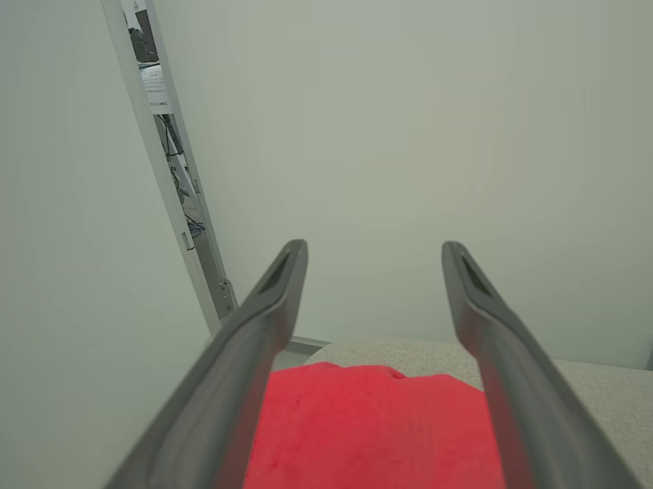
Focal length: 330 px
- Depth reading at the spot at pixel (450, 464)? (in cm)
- 17.9 cm.
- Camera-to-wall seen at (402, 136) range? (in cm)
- 55.7 cm.
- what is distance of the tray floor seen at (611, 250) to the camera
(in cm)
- I don't see the tray floor anywhere in the frame.
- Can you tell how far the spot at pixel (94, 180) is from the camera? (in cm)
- 47.0 cm.
